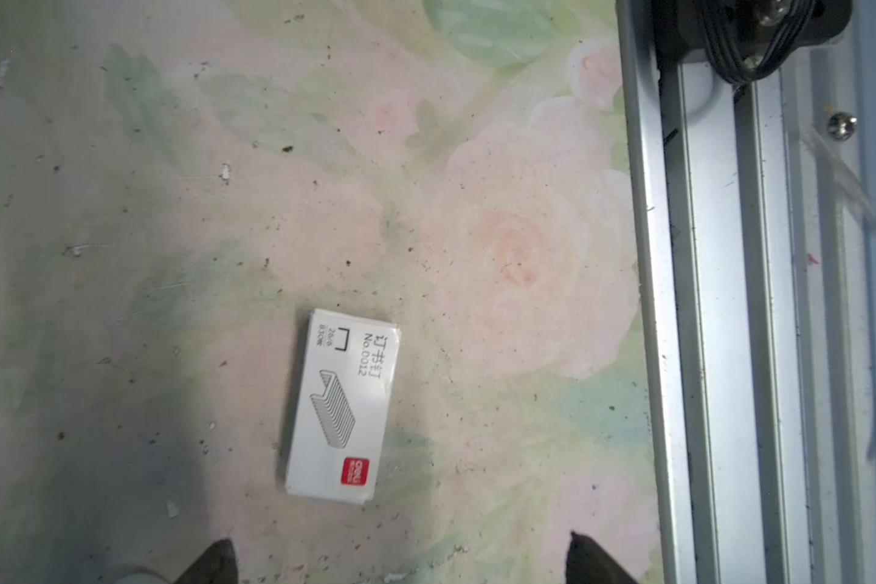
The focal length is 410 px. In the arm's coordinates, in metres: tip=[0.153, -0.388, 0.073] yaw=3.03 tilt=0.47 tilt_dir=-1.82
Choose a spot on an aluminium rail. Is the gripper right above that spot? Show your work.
Aluminium rail: at (716, 300)
Going straight down, the gripper lands at: (384, 464)
Gap right in the picture ≈ 0.132 m
Gap up in the picture ≈ 0.057 m
Picture right, in the arm's axes = (cos(yaw), sin(yaw)) = (cos(3.03), sin(3.03)) = (-0.994, 0.111)
Picture up, in the arm's axes = (-sin(yaw), cos(yaw)) = (-0.111, -0.994)
Move = gap right * picture right + gap up * picture up = 0.132 * (-0.994, 0.111) + 0.057 * (-0.111, -0.994) = (-0.138, -0.042) m
Target = tip + move = (0.153, -0.388) + (-0.138, -0.042) = (0.015, -0.430) m
Length of the move = sqrt((-0.138)^2 + (-0.042)^2) = 0.144 m
Lined up (within 0.02 m)? 0.144 >= 0.02, so no
